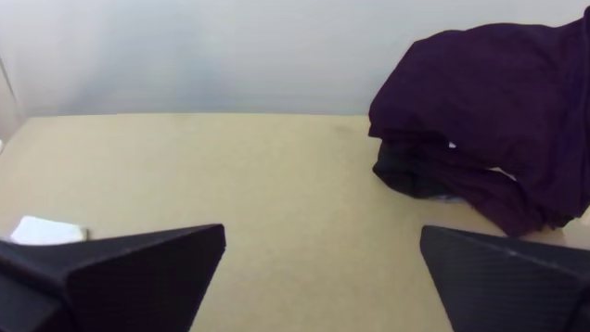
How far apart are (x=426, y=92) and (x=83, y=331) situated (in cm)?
33.7

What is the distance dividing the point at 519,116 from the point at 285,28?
17.68 inches

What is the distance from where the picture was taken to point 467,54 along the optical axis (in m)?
0.295

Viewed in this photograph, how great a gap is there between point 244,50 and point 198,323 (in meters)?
0.508

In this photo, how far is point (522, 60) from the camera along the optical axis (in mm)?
252

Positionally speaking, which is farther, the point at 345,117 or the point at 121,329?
the point at 345,117

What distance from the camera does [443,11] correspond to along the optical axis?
0.476 meters

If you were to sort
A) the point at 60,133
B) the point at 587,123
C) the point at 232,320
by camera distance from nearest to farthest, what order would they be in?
the point at 587,123 < the point at 232,320 < the point at 60,133

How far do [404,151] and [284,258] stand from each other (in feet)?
0.607

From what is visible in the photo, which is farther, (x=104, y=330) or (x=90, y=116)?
(x=90, y=116)

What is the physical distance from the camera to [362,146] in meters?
0.468

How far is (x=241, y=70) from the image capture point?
64.5cm

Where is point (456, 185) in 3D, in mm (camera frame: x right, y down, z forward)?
(191, 25, 344)

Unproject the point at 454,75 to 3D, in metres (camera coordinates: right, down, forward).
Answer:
(0.166, -0.095, 0.296)

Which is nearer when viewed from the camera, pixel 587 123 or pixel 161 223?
pixel 587 123

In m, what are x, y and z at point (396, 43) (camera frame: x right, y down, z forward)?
(0.186, -0.228, 0.539)

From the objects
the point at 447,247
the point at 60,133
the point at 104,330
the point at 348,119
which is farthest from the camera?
the point at 60,133

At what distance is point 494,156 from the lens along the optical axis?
0.269 m

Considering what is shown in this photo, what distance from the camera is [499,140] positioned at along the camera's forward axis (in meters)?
0.257

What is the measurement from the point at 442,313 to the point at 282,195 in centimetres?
24.4

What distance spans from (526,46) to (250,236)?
37.7 cm

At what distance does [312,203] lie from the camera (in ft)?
1.310

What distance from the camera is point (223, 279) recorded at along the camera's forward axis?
0.330 meters
